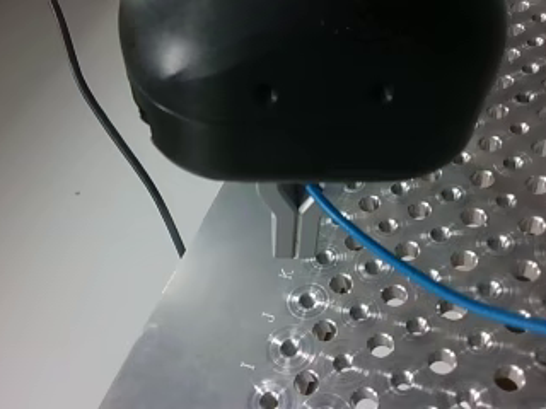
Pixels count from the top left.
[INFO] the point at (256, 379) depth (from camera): 18.3 centimeters
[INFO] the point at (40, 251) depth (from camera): 100.4 centimeters
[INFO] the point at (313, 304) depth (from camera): 19.7 centimeters
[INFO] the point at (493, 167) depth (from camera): 21.5 centimeters
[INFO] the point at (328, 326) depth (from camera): 19.1 centimeters
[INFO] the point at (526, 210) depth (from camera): 19.9 centimeters
